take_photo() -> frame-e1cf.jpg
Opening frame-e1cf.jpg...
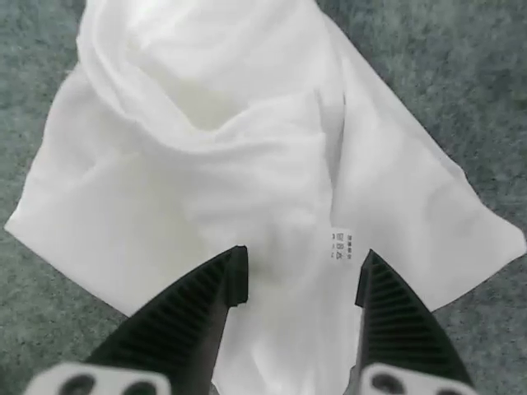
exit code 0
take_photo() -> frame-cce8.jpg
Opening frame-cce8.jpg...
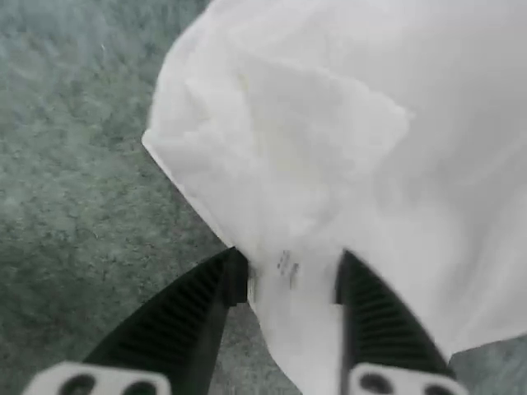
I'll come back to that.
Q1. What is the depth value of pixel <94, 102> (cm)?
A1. approx. 13.5 centimetres

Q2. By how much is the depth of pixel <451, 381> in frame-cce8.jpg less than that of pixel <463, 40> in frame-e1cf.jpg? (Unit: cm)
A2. 6.7 centimetres

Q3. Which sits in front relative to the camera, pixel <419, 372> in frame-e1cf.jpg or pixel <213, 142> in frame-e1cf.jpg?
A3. pixel <419, 372> in frame-e1cf.jpg

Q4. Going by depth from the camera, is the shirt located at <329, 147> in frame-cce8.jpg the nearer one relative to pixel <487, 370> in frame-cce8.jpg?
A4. yep

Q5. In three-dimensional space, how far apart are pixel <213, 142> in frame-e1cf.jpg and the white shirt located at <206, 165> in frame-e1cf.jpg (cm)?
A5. approx. 0.8 centimetres

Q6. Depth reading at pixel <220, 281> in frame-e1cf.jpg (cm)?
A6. approx. 10.8 centimetres

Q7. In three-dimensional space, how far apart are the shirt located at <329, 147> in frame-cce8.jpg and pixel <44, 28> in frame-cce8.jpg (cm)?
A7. approx. 10.5 centimetres

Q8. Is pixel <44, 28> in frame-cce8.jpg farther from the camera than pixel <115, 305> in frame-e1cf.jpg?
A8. nope

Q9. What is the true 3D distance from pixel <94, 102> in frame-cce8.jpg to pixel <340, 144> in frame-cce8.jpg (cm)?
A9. approx. 9.0 centimetres

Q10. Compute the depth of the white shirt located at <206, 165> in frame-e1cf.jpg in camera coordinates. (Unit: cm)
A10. approx. 12.8 centimetres

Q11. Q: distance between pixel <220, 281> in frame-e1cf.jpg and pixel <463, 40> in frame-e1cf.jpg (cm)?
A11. approx. 12.5 centimetres

